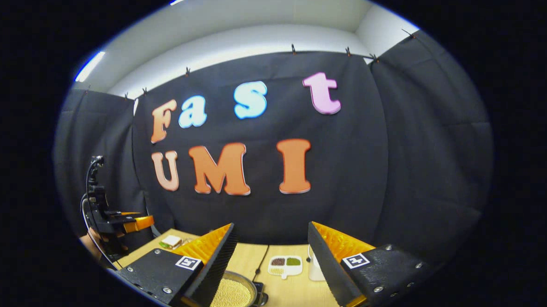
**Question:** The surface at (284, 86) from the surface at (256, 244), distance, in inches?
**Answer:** distance from the surface at (284, 86) to the surface at (256, 244) is roughly 41 inches

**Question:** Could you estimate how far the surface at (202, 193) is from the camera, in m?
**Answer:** The surface at (202, 193) lies at roughly 0.75 meters from the camera.

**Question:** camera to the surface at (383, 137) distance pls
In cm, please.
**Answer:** From where the picture was taken, the surface at (383, 137) is about 65 centimeters away.

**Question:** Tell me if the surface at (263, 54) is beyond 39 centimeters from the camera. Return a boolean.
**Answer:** True

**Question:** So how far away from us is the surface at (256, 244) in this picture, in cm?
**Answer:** Seen from the camera, the surface at (256, 244) lies at a depth of 76 centimeters.

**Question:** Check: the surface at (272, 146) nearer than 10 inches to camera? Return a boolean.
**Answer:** False

